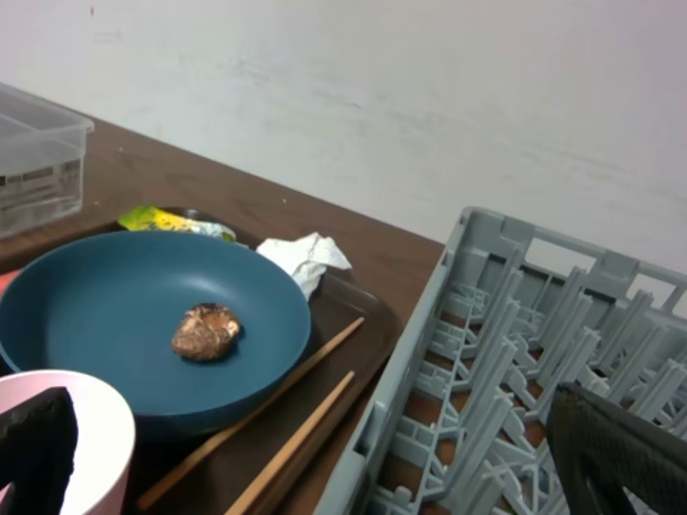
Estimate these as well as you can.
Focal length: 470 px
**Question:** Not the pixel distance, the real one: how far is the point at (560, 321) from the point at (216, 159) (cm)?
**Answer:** 51.7 centimeters

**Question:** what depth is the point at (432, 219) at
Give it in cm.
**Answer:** 61.8 centimeters

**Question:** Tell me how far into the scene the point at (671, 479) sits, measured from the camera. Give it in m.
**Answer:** 0.070 meters

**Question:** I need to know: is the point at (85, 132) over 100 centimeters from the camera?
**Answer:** nope

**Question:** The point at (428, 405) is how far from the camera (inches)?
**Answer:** 13.9 inches

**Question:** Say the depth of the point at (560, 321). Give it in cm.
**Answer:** 45.6 centimeters

